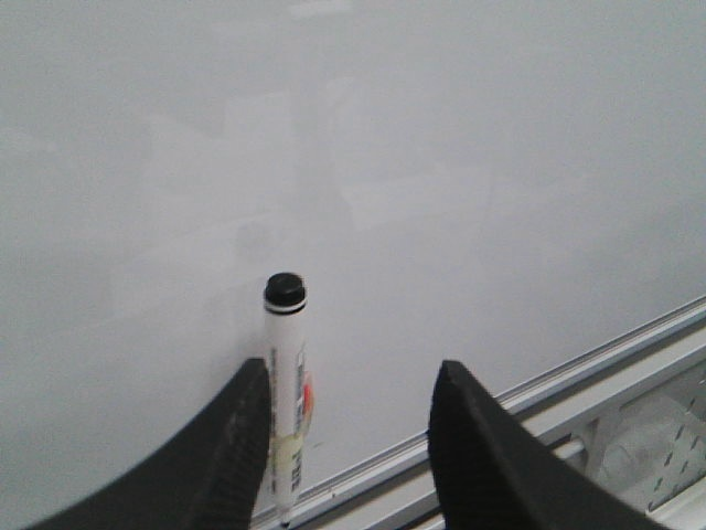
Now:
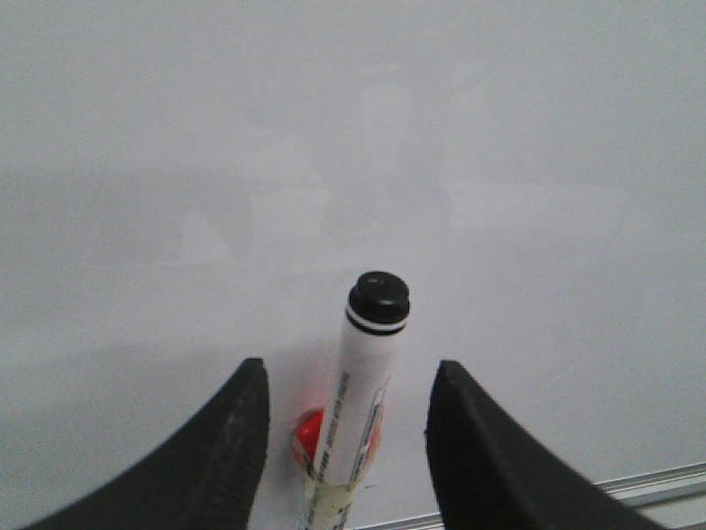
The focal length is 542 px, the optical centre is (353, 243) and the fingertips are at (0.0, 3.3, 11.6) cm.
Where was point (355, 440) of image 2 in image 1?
[291, 396]
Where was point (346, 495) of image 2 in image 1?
[295, 442]
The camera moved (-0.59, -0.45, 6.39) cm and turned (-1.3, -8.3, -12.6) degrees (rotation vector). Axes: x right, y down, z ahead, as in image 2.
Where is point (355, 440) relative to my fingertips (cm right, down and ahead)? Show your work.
In image 1: (291, 396)
Lens distortion: small
Corrected for the turn = (291, 396) rotated by (1.3, 8.3, 12.6) degrees = (339, 373)
Disparity in y = 373 − 440 = -67 px
Pixels from centre = 373 − 243 = 130 px
Depth = (focal length × move down − pixels from centre × move ahead) / disparity = (542 × (-0.45) − 130 × 6.39) / (-67) = (-243.9 − 830.7) / (-67) = -1074.6 / (-67) = 16.0 cm
Right of the camera = (x − centre x) × depth / focal length = (355 − 353) × 16.0 / 542 = 0.1 cm
Down from the camera = (y − centre y) × depth / focal length = (440 − 243) × 16.0 / 542 = 5.8 cm
Offset = (right, down, depth) − fingertips = (0.1, 5.8, 16.0) − (0.0, 3.3, 11.6) = (0.1, 2.5, 4.4) cm
Between the fingers? no
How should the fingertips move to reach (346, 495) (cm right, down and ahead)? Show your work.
In image 1: (295, 442)
Lens distortion: small
Corrected for the turn = (295, 442) rotated by (1.3, 8.3, 12.6) degrees = (333, 418)
Disparity in y = 418 − 495 = -77 px
Pixels from centre = 418 − 243 = 175 px
Depth = (focal length × move down − pixels from centre × move ahead) / disparity = (542 × (-0.45) − 175 × 6.39) / (-77) = (-243.9 − 1118.25) / (-77) = -1362.15 / (-77) = 17.7 cm
Right of the camera = (x − centre x) × depth / focal length = (346 − 353) × 17.7 / 542 = -0.2 cm
Down from the camera = (y − centre y) × depth / focal length = (495 − 243) × 17.7 / 542 = 8.2 cm
Offset = (right, down, depth) − fingertips = (-0.2, 8.2, 17.7) − (0.0, 3.3, 11.6) = (-0.2, 4.9, 6.1) cm
Between the fingers? no
